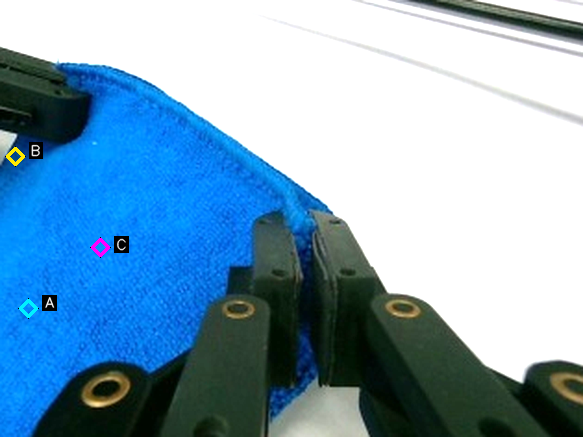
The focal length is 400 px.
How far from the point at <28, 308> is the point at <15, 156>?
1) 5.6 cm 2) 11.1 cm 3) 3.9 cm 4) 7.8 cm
4
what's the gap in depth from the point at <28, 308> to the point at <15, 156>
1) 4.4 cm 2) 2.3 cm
1
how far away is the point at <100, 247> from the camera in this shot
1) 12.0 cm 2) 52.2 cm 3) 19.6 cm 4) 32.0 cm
1
